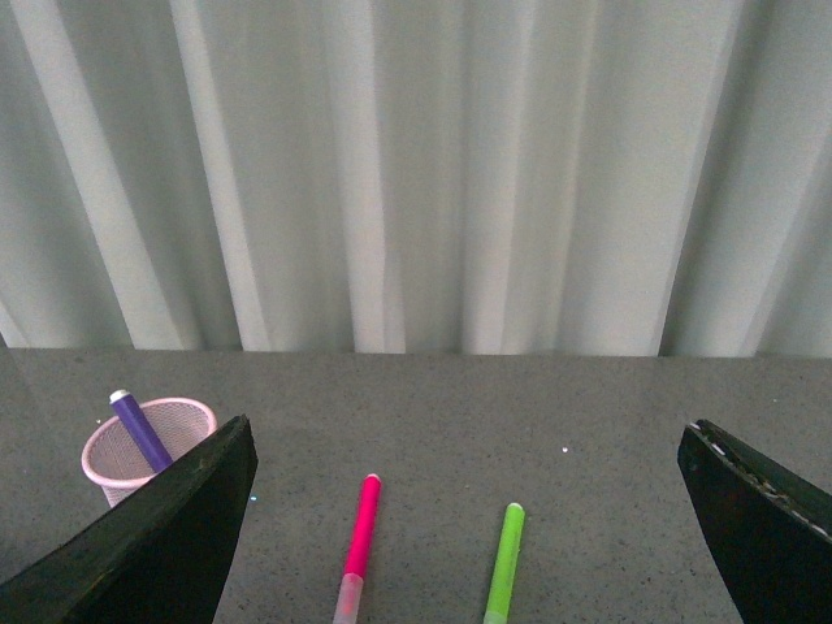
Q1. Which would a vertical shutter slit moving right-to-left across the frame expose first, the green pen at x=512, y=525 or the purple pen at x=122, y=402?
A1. the green pen

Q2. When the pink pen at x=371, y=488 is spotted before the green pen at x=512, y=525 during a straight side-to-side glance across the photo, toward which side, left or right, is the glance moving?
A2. right

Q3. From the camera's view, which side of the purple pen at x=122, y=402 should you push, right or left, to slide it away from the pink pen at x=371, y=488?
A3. right

